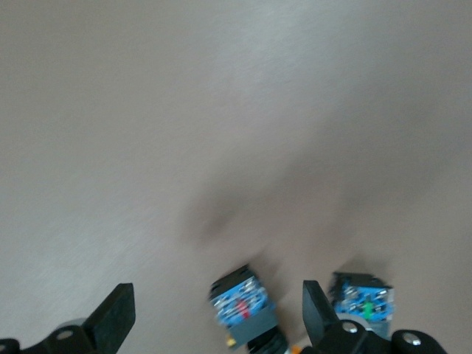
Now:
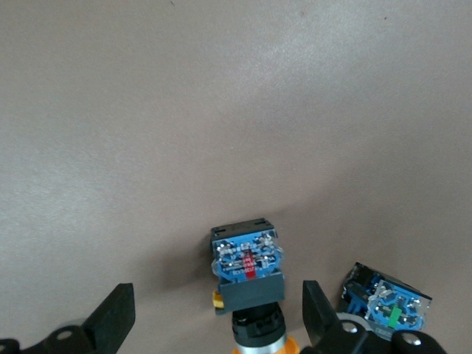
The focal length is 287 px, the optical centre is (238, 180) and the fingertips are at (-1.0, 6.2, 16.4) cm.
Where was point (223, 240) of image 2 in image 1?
[218, 296]
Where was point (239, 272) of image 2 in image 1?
[237, 316]
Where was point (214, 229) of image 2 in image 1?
[213, 285]
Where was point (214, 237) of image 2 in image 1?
[213, 295]
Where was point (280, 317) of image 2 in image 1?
[281, 337]
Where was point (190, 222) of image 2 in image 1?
[193, 286]
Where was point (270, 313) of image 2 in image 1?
[271, 338]
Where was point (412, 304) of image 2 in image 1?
[380, 296]
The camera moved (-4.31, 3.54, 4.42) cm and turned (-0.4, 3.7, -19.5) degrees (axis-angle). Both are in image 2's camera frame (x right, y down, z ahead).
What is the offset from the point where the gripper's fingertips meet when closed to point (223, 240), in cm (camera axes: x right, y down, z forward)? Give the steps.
Same point in image 1: (218, 296)
Lens distortion: small
Corrected for the turn = (218, 296) rotated by (0.4, -3.7, 19.5) degrees = (162, 278)
Shift in x = 162 - 223 = -61 px
Pixels from centre = 162 - 238 = -76 px
Depth = (focal length × move right - pixels from centre × move ahead) / shift = (287 × (-4.31) - (-76) × 4.42) / (-61) = (-1236.97 - (-335.92)) / (-61) = -901.05 / (-61) = 14.8 cm
Right of the camera = (x - centre x) × depth / focal length = (223 - 238) × 14.8 / 287 = -0.8 cm
Down from the camera = (y - centre y) × depth / focal length = (240 - 180) × 14.8 / 287 = 3.1 cm
From the fingertips = (right, down, depth) - fingertips = (-0.8, 3.1, 14.8) - (-1.0, 6.2, 16.4) = (0.2, -3.1, -1.6) cm
Would closing now pinch that exact spot? no
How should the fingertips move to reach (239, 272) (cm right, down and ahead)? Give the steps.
Same point in image 1: (237, 316)
Lens distortion: small
Corrected for the turn = (237, 316) rotated by (0.4, -3.7, 19.5) degrees = (174, 303)
Shift in x = 174 - 239 = -65 px
Pixels from centre = 174 - 238 = -64 px
Depth = (focal length × move right - pixels from centre × move ahead) / shift = (287 × (-4.31) - (-64) × 4.42) / (-65) = (-1236.97 - (-282.88)) / (-65) = -954.09 / (-65) = 14.7 cm
Right of the camera = (x - centre x) × depth / focal length = (239 - 238) × 14.7 / 287 = 0.1 cm
Down from the camera = (y - centre y) × depth / focal length = (272 - 180) × 14.7 / 287 = 4.7 cm
From the fingertips = (right, down, depth) - fingertips = (0.1, 4.7, 14.7) - (-1.0, 6.2, 16.4) = (1.1, -1.5, -1.7) cm
Would closing now pinch that exact spot? maybe
